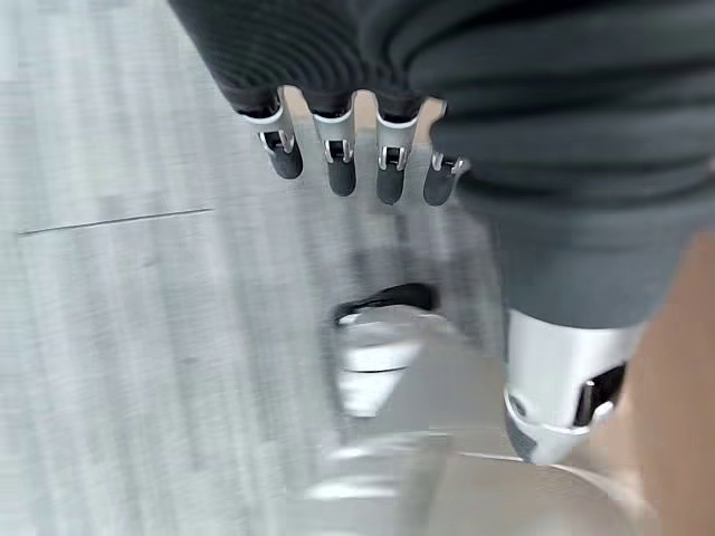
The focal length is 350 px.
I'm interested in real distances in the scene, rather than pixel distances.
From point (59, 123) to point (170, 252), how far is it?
0.29m

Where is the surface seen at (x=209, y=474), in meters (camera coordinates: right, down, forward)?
(-0.263, 0.313, 0.589)

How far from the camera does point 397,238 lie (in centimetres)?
59.6

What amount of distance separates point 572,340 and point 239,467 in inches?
25.66

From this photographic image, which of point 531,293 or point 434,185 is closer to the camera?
point 531,293

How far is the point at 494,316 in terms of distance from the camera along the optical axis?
0.60m

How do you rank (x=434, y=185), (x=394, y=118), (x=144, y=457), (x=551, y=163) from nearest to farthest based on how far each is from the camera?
(x=551, y=163) → (x=394, y=118) → (x=434, y=185) → (x=144, y=457)

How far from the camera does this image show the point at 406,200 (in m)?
0.60

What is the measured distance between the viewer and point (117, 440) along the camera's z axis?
23.19 inches

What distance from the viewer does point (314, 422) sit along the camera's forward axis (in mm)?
590

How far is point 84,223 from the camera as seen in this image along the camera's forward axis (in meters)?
0.59

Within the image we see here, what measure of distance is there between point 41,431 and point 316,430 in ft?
1.54

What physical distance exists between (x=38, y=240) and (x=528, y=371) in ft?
2.60

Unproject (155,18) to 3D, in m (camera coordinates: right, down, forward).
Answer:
(-0.360, -0.463, 0.595)

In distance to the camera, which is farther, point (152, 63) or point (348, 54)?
point (152, 63)

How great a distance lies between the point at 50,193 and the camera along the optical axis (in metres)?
0.59

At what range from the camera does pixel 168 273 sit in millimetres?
592

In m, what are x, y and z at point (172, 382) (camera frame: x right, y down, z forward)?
(-0.326, 0.159, 0.590)

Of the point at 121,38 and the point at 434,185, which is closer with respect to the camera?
the point at 434,185

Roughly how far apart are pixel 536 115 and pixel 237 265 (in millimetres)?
597

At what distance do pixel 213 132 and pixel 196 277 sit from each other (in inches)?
9.78

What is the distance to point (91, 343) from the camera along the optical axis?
59.0cm

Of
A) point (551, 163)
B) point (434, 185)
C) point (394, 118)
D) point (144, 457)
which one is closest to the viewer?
point (551, 163)
